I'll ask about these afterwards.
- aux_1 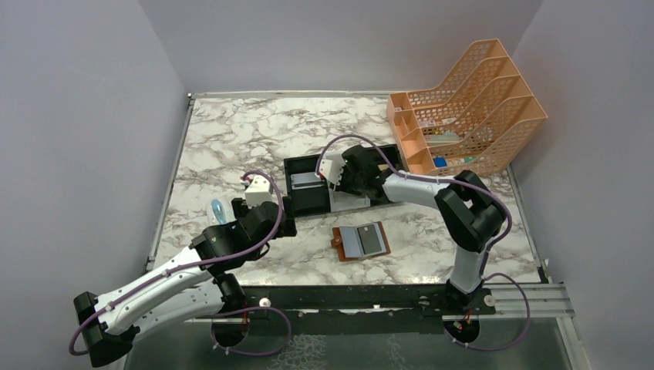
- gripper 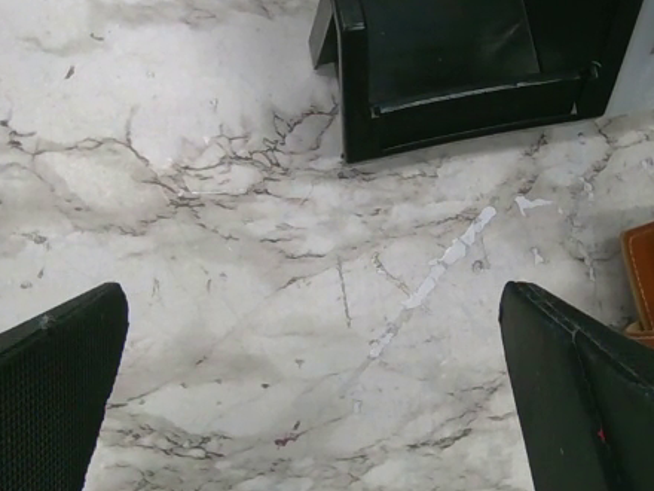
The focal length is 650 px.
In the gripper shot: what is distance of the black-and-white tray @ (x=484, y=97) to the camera 262mm
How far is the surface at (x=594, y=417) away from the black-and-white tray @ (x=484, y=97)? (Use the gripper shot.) 188mm
